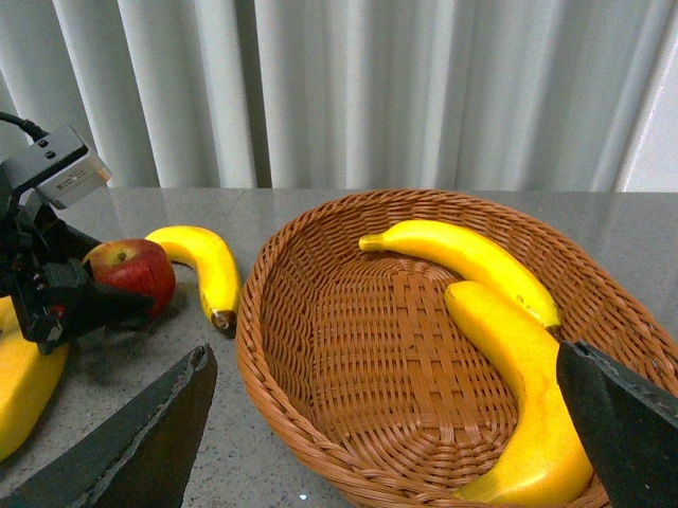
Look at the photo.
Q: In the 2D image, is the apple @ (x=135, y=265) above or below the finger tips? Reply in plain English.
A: The apple @ (x=135, y=265) appears above the finger tips in the 2D image.
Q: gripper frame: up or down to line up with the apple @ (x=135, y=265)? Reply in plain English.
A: You'd move down.
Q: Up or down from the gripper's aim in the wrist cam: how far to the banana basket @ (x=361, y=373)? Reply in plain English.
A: Target offset 0.144 m down.
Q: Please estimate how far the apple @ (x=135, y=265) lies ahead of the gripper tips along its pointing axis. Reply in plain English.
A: Close to 0.210 m.
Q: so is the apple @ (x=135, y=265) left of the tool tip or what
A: Yes
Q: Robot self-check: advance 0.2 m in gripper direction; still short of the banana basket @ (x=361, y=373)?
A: No
